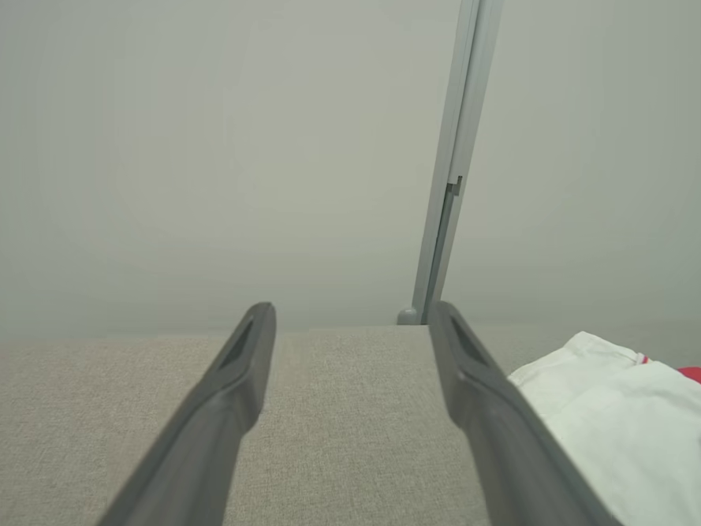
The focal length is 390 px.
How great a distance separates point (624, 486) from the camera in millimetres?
197

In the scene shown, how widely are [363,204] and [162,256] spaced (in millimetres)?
349

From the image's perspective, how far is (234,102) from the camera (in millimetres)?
589

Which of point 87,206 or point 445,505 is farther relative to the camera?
point 87,206

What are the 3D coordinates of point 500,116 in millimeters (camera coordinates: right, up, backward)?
(259, 254, -675)

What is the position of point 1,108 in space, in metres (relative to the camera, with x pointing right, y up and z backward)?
(-0.482, 0.214, -0.536)

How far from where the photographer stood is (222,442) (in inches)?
2.64

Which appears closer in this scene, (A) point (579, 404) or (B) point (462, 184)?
(A) point (579, 404)

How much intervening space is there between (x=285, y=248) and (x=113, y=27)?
38.9 cm

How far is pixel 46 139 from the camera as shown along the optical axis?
56.0 centimetres

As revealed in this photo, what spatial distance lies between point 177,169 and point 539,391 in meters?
0.577

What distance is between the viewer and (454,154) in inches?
27.11

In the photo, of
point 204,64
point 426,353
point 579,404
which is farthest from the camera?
point 204,64

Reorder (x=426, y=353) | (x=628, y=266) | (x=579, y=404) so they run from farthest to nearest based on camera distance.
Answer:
(x=628, y=266) > (x=426, y=353) > (x=579, y=404)

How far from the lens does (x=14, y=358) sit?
35.9 centimetres

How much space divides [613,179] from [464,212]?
31.5 cm

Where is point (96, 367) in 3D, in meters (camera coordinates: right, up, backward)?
(-0.233, -0.096, -0.350)

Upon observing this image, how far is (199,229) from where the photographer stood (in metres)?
0.648

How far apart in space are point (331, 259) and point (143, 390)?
0.431 metres

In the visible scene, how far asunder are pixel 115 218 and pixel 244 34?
34.1 centimetres

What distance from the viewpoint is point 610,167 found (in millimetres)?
745

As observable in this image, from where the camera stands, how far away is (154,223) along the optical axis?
2.069ft

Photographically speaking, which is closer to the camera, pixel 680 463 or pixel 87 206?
pixel 680 463
